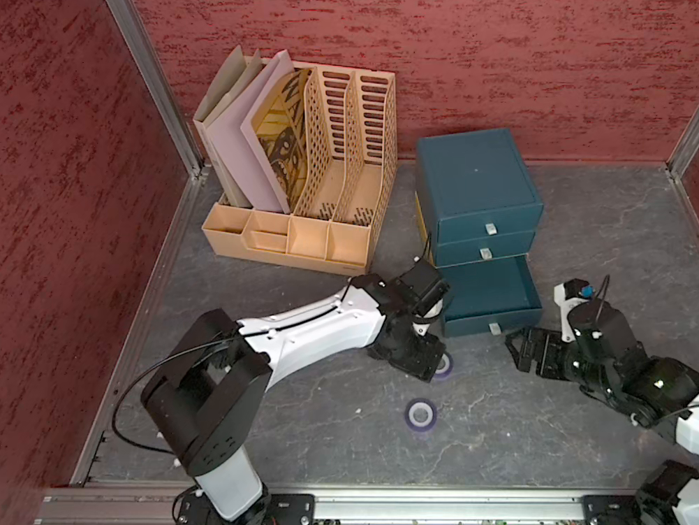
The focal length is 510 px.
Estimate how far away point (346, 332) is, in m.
0.575
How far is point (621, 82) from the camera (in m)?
1.098
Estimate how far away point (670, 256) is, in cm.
107.4
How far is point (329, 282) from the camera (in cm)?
102.8
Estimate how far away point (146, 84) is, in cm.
105.9
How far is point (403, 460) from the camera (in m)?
0.816
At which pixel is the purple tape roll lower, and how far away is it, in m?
(420, 414), 0.857 m
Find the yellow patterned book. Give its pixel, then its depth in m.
(281, 126), 0.987 m
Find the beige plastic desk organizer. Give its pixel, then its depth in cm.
(354, 126), 112.0 cm
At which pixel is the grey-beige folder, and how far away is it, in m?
(239, 68), 0.968 m
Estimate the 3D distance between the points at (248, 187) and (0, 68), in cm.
41.7
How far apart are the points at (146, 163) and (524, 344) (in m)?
0.844
